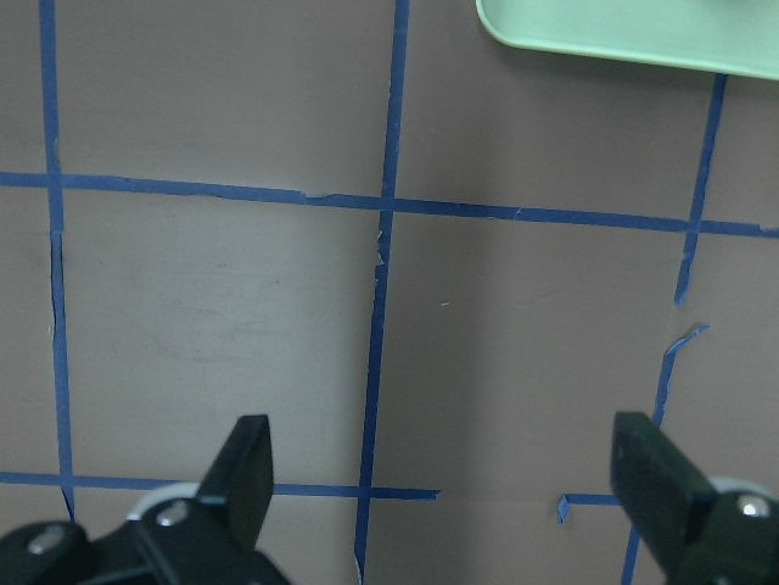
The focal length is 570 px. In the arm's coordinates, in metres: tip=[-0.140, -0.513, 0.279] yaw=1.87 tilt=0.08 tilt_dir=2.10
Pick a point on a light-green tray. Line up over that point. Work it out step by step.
Light-green tray: at (710, 35)
Spot straight below the gripper: (392, 273)
Gap right in the image ≈ 0.232 m
Gap up in the image ≈ 0.170 m
Image right, in the arm's axes = (cos(yaw), sin(yaw)) = (cos(1.87), sin(1.87)) = (-0.295, 0.956)
Image up, in the arm's axes = (-sin(yaw), cos(yaw)) = (-0.956, -0.295)
Move = gap right * image right + gap up * image up = 0.232 * (-0.295, 0.956) + 0.170 * (-0.956, -0.295) = (-0.231, 0.172) m
New position = tip + move = (-0.140, -0.513) + (-0.231, 0.172) = (-0.371, -0.341) m
Distance to move = sqrt((-0.231)^2 + 0.172^2) = 0.288 m
Lined up before the move (within 0.02 m)? 0.288 >= 0.02, so no
